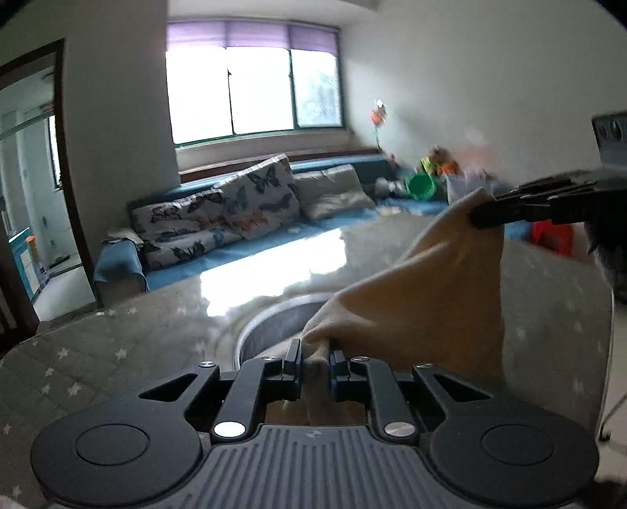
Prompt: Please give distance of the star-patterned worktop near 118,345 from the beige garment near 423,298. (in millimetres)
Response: 453 mm

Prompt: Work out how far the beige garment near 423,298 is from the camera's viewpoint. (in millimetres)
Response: 177 mm

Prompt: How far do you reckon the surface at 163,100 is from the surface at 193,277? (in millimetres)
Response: 1757 mm

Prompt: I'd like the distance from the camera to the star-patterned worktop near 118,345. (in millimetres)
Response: 388 mm

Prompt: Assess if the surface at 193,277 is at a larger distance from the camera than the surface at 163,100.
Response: no

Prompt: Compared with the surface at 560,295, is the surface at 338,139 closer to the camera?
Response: no

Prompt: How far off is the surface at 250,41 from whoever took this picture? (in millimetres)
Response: 2230 mm

